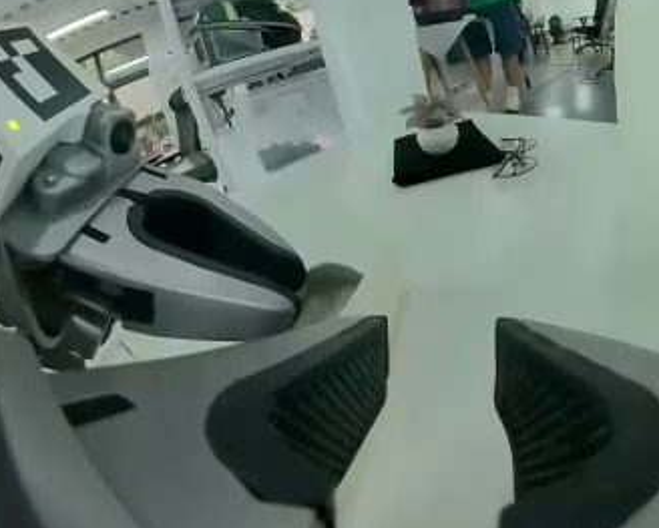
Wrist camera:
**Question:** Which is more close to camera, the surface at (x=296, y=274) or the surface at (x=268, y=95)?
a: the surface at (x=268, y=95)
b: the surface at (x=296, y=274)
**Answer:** b

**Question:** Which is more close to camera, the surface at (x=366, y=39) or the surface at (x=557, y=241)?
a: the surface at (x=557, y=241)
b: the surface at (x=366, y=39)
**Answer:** a

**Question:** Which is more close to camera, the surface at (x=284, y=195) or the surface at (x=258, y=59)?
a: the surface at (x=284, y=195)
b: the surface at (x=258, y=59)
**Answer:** a

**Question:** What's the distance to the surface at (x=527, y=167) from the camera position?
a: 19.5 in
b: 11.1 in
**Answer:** b

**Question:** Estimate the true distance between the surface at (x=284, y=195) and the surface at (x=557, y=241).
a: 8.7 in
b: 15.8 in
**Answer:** b

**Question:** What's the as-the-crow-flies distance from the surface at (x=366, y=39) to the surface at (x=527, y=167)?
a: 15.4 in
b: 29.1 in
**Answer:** b

